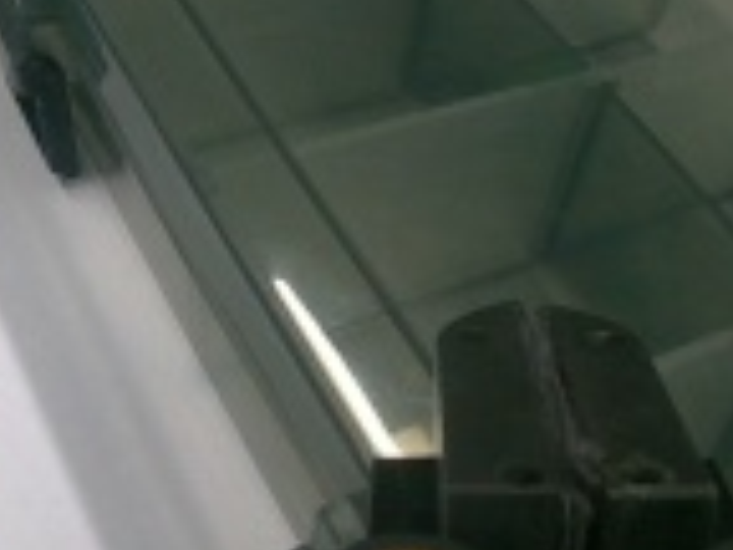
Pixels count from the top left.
- lens-to-pixel (715, 129) distance: 192 millimeters.
- closer: pixel (643, 409) or pixel (58, 430): Pixel (643, 409).
- pixel (145, 185) depth value: 158 millimeters.
- pixel (195, 180) depth: 141 millimeters.
- pixel (48, 369) camera distance: 171 millimeters.
- pixel (608, 481) distance from viewpoint: 77 millimeters.
